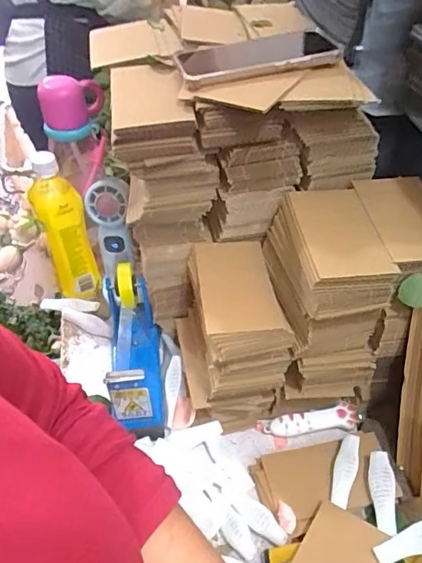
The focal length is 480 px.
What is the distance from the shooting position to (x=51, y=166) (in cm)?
64.3

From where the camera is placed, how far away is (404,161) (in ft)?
1.95

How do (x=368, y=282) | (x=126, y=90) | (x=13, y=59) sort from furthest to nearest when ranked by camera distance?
(x=13, y=59), (x=126, y=90), (x=368, y=282)

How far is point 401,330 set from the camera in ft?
1.60

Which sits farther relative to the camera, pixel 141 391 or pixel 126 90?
pixel 126 90

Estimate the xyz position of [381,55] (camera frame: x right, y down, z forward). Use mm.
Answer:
(194, -255, 565)

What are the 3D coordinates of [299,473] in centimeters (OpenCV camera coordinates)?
(10.0, 21.5, 51.2)

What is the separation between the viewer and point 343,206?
0.53 metres

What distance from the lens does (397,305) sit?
0.47m

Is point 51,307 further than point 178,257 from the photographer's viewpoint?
Yes

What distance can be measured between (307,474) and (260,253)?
0.855 feet

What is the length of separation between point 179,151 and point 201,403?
27.3 cm

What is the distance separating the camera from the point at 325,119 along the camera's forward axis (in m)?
0.50

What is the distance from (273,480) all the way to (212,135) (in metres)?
0.38

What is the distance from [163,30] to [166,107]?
0.557 feet

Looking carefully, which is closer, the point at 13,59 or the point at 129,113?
the point at 129,113

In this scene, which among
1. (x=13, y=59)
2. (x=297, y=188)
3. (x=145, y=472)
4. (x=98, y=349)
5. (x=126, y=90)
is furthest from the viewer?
(x=13, y=59)

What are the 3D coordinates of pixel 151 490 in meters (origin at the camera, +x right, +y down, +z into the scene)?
(-0.042, 0.148, 0.327)

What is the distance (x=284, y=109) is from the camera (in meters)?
0.49

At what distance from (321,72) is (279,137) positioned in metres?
0.08

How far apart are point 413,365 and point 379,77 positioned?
33.7 cm

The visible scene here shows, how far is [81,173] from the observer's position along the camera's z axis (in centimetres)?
76.3

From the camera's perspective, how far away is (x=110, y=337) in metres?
0.70
